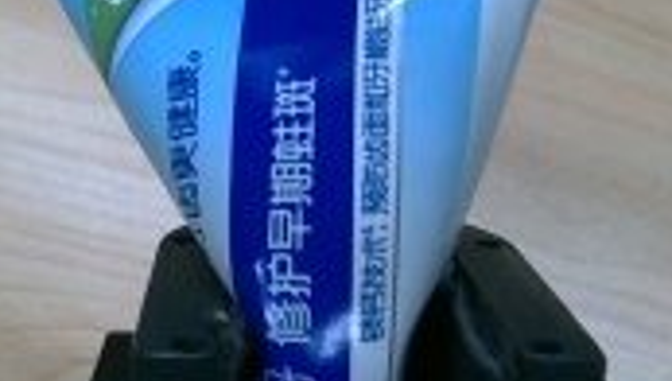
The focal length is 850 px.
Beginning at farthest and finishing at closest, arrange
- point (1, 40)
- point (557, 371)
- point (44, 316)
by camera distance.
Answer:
1. point (1, 40)
2. point (44, 316)
3. point (557, 371)

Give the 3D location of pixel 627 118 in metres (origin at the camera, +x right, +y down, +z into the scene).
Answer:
(0.068, -0.017, 0.209)

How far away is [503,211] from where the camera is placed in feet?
0.644

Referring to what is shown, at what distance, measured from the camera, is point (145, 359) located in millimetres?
74

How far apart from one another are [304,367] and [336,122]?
0.077 feet

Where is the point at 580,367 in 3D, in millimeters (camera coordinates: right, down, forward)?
(21, 16, 75)

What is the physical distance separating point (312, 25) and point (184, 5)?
12mm

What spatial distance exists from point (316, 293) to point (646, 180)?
0.143 m

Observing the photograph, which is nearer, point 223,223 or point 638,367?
point 223,223

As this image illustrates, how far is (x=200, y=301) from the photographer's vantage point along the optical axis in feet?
0.273

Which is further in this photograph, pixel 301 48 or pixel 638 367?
pixel 638 367

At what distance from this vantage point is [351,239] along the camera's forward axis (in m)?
0.080

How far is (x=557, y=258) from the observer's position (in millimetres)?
193

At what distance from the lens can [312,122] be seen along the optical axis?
0.079 meters

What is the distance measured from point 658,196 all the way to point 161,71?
5.94 inches

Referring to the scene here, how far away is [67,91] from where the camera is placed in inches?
7.88

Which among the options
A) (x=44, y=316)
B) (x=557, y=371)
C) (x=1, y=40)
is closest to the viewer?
(x=557, y=371)

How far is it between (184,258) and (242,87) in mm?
24

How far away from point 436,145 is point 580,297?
12.2cm

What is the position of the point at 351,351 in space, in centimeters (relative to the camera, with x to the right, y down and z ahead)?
(0.1, 1.5, 8.0)

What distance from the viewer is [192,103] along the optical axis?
8.0 cm

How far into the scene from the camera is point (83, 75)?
202 millimetres
